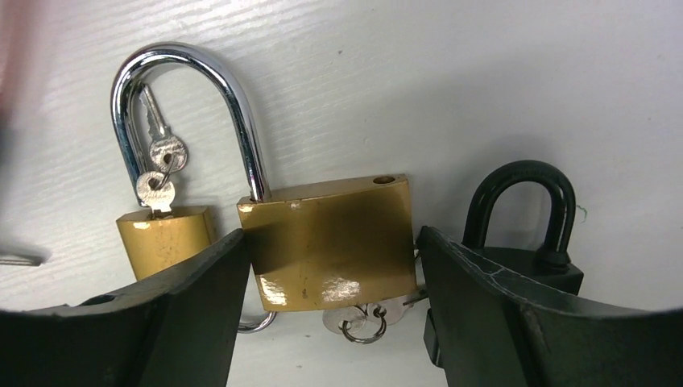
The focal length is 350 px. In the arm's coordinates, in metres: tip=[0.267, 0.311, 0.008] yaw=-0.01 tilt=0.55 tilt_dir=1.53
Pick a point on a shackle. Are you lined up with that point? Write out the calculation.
Shackle: pixel (157, 54)
Going straight down, the gripper lands at: (336, 233)
Offset right in the image ≈ -0.065 m
Offset up in the image ≈ 0.071 m
Image right, in the arm's axes = (cos(yaw), sin(yaw)) = (cos(-0.01), sin(-0.01)) = (1.000, -0.010)
Image up, in the arm's axes = (-sin(yaw), cos(yaw)) = (0.010, 1.000)
Move = offset right × image right + offset up × image up = -0.065 × (1.000, -0.010) + 0.071 × (0.010, 1.000) = (-0.064, 0.072) m
Goal = tip + move = (0.267, 0.311) + (-0.064, 0.072) = (0.203, 0.383) m
Length of the move = √((-0.064)² + 0.072²) = 0.096 m
Lined up (within 0.02 m)? 0.096 ≥ 0.02, so no
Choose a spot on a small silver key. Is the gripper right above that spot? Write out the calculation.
Small silver key: pixel (352, 314)
Going straight down, the gripper lands at: (336, 233)
Offset right in the image ≈ 0.007 m
Offset up in the image ≈ -0.042 m
Image right, in the arm's axes = (cos(yaw), sin(yaw)) = (cos(-0.01), sin(-0.01)) = (1.000, -0.010)
Image up, in the arm's axes = (-sin(yaw), cos(yaw)) = (0.010, 1.000)
Move = offset right × image right + offset up × image up = 0.007 × (1.000, -0.010) + (-0.042) × (0.010, 1.000) = (0.007, -0.042) m
Goal = tip + move = (0.267, 0.311) + (0.007, -0.042) = (0.274, 0.269) m
Length of the move = √(0.007² + (-0.042)²) = 0.043 m
Lined up (within 0.02 m)? 0.043 ≥ 0.02, so no
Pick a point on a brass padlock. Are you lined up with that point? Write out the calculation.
Brass padlock: pixel (167, 233)
Going straight down, the gripper lands at: (336, 233)
Offset right in the image ≈ -0.068 m
Offset up in the image ≈ 0.004 m
Image right, in the arm's axes = (cos(yaw), sin(yaw)) = (cos(-0.01), sin(-0.01)) = (1.000, -0.010)
Image up, in the arm's axes = (-sin(yaw), cos(yaw)) = (0.010, 1.000)
Move = offset right × image right + offset up × image up = -0.068 × (1.000, -0.010) + 0.004 × (0.010, 1.000) = (-0.068, 0.005) m
Goal = tip + move = (0.267, 0.311) + (-0.068, 0.005) = (0.199, 0.316) m
Length of the move = √((-0.068)² + 0.005²) = 0.068 m
Lined up (within 0.02 m)? 0.068 ≥ 0.02, so no
